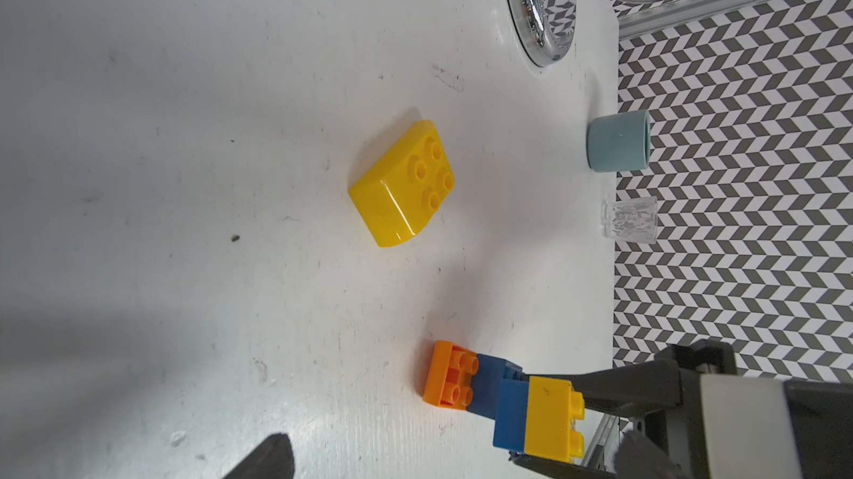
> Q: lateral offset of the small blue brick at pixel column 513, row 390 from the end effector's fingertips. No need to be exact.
42 mm to the right.
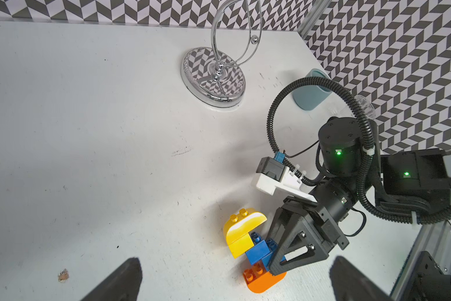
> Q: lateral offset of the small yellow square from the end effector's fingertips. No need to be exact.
26 mm to the right.
